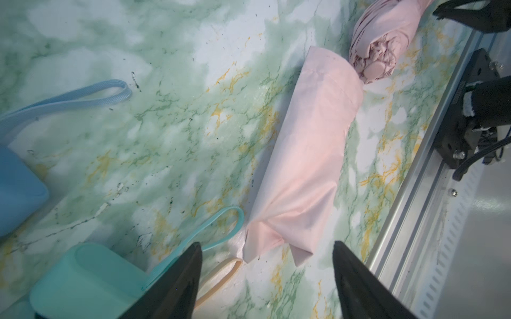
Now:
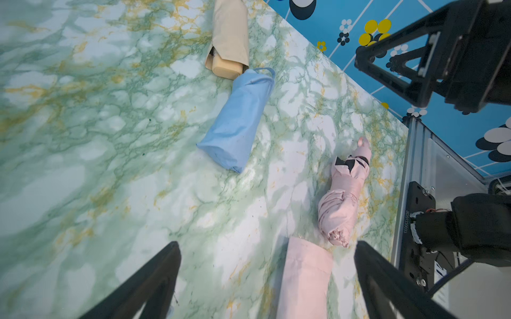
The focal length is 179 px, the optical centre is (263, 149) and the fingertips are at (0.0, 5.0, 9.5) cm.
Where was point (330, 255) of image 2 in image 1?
[362, 87]
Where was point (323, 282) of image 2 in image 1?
[347, 113]
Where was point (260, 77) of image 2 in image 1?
out of view
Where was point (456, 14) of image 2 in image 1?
out of view
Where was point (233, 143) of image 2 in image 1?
out of view
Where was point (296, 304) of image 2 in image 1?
[310, 117]
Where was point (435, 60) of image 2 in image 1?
out of view
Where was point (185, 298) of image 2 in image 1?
[150, 86]
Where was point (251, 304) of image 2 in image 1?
[246, 121]
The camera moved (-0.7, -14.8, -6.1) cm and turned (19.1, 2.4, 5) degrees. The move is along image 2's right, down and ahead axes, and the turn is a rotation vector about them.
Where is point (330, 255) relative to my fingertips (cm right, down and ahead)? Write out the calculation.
Same point in image 1: (362, 87)
Lens distortion: small, but non-square pixels can throw off triangulation
Depth by eye ~ 26.0 cm
Right of the camera ~ 9.6 cm
Down from the camera ~ 14.4 cm
Offset = (right, down, depth) - fingertips = (9.6, 14.4, 26.0) - (0.0, 5.0, 9.5) = (9.6, 9.4, 16.5) cm
Would the fingertips close on that exact spot? no
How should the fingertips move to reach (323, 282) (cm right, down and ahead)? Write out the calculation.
Same point in image 1: (347, 113)
Lens distortion: small, but non-square pixels can throw off triangulation
Depth by eye ~ 23.9 cm
Right of the camera ~ 7.9 cm
Down from the camera ~ 16.7 cm
Offset = (right, down, depth) - fingertips = (7.9, 16.7, 23.9) - (0.0, 5.0, 9.5) = (7.9, 11.7, 14.4) cm
Would the fingertips close on that exact spot? no
